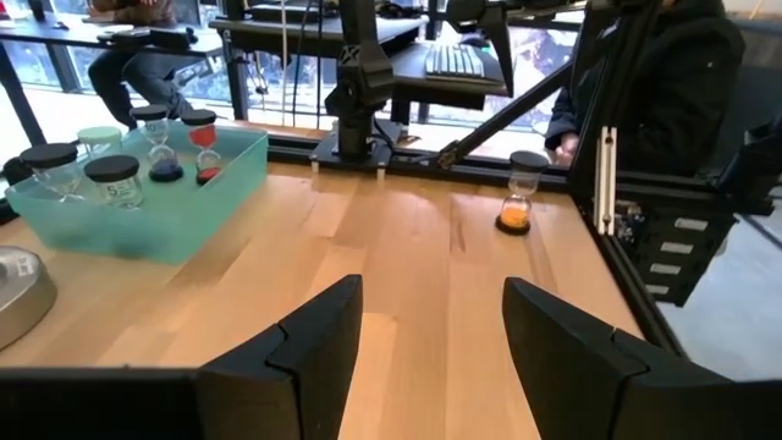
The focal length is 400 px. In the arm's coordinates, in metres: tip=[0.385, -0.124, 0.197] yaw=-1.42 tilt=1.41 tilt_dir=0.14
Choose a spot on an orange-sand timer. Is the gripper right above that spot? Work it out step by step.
Orange-sand timer: at (517, 204)
Where the gripper would land: below the image
Error right in the image ≈ 0.161 m
Error up in the image ≈ 0.372 m
Image right, in the arm's axes = (cos(yaw), sin(yaw)) = (cos(-1.42), sin(-1.42)) = (0.150, -0.989)
Image up, in the arm's axes = (-sin(yaw), cos(yaw)) = (0.989, 0.150)
Move = error right * image right + error up * image up = 0.161 * (0.150, -0.989) + 0.372 * (0.989, 0.150) = (0.392, -0.103) m
Target = tip + move = (0.385, -0.124) + (0.392, -0.103) = (0.777, -0.227) m
Length of the move = sqrt(0.392^2 + (-0.103)^2) = 0.405 m
Lined up (within 0.02 m)? 0.405 >= 0.02, so no
